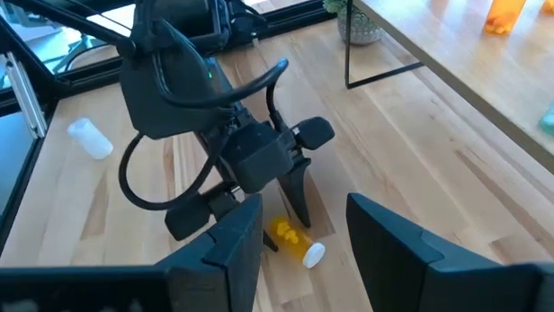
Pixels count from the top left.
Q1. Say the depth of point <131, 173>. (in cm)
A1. 42.3

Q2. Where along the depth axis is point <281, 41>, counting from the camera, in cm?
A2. 59.1

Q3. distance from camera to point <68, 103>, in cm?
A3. 56.9

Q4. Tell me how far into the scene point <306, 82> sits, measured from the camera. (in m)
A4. 0.496

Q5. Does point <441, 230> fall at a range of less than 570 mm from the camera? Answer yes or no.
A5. yes

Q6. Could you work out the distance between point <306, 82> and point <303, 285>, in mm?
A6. 329

